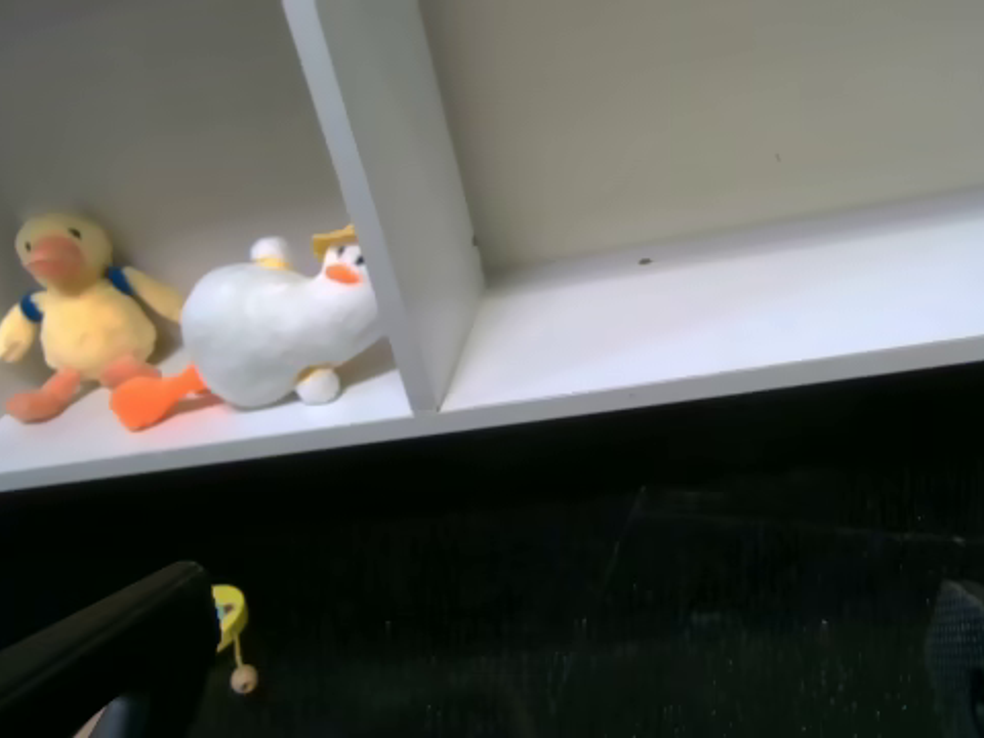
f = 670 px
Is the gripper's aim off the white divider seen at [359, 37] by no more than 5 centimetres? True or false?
false
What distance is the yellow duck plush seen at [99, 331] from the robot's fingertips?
44.0 centimetres
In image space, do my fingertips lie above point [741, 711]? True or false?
true
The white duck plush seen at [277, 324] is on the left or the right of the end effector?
left
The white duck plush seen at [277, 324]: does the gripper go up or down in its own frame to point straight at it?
down
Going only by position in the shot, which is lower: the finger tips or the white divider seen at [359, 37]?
the finger tips
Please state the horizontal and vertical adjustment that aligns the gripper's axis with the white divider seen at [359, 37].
left by 8.2 centimetres, up by 6.8 centimetres
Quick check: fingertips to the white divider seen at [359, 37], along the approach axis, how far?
25.6 centimetres
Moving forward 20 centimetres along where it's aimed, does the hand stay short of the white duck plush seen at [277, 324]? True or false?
true
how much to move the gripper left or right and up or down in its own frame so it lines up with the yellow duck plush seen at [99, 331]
left by 28.8 centimetres, down by 10.2 centimetres
